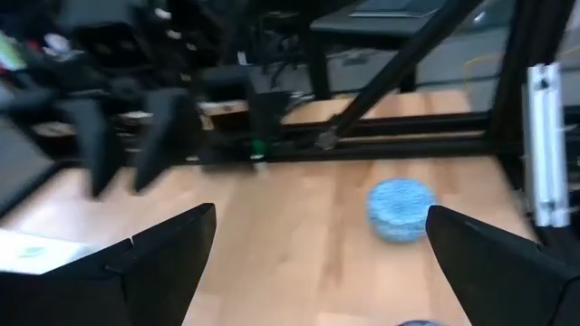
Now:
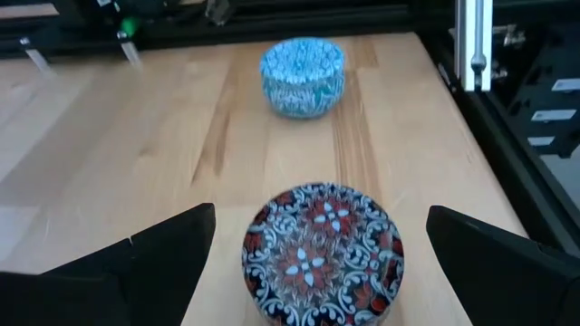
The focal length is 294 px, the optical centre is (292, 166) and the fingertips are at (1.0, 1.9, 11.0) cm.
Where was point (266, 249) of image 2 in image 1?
out of view
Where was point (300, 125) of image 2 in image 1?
[396, 247]
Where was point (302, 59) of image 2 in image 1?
[400, 203]
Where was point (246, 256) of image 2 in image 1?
out of view
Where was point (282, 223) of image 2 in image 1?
out of view
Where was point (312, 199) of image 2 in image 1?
out of view
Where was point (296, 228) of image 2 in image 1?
out of view
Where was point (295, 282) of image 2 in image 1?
out of view
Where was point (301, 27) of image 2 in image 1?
[392, 150]
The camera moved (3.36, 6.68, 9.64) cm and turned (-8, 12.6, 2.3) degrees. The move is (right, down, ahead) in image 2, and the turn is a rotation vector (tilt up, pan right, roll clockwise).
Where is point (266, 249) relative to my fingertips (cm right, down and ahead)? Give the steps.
Same point in image 1: out of view, so can't triangulate
Depth ~ 10.9 cm
Right of the camera = (x - centre x) * depth / focal length = (266 - 292) * 10.9 / 294 = -1.0 cm
Down from the camera = (y - centre y) * depth / focal length = (249 - 166) * 10.9 / 294 = 3.1 cm
From the fingertips = (right, down, depth) - fingertips = (-1.0, 3.1, 10.9) - (1.0, 1.9, 11.0) = (-2.0, 1.2, -0.1) cm
Between the fingers? maybe
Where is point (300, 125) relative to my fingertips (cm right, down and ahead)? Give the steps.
Same point in image 1: (396, 247)
Lens distortion: small
Corrected for the turn = (396, 247) rotated by (8, -12.6, -2.3) degrees = (328, 199)
Parallax in y = 199 - 125 = 74 px
Pixels from centre = 199 - 166 = 33 px
Depth = (focal length * move down - pixels from centre * move ahead) / parallax = (294 * 6.68 - 33 * 9.64) / 74 = (1963.92 - 318.12) / 74 = 1645.8 / 74 = 22.2 cm
Right of the camera = (x - centre x) * depth / focal length = (300 - 292) * 22.2 / 294 = 0.6 cm
Down from the camera = (y - centre y) * depth / focal length = (125 - 166) * 22.2 / 294 = -3.1 cm
From the fingertips = (right, down, depth) - fingertips = (0.6, -3.1, 22.2) - (1.0, 1.9, 11.0) = (-0.4, -5.0, 11.2) cm
Between the fingers? no
